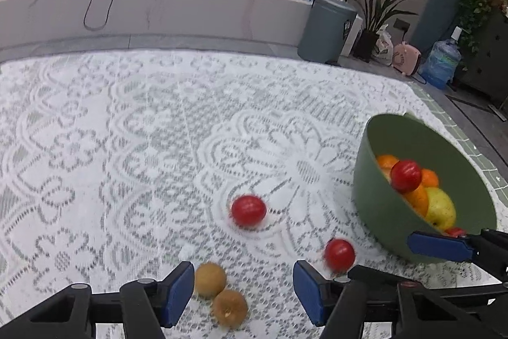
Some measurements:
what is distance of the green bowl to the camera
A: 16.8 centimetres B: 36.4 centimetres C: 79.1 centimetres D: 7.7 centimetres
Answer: B
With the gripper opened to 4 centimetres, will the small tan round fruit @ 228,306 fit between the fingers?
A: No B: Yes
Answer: B
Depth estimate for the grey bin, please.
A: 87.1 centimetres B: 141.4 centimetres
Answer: B
